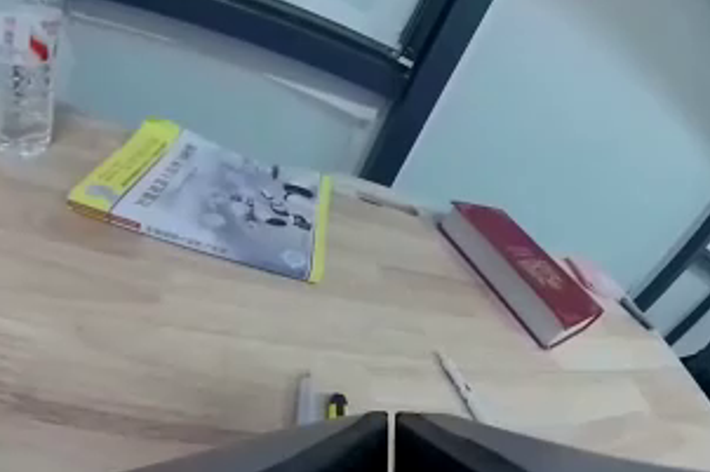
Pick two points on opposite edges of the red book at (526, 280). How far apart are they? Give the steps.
Physical size ~ 26.9 cm
Edge pixels: (453, 207), (578, 332)
Apparent size = sqrt((578 - 453)**2 + (332 - 207)**2) = 177 px
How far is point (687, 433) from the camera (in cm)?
44.5
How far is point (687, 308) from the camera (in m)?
2.088
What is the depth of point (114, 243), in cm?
27.7
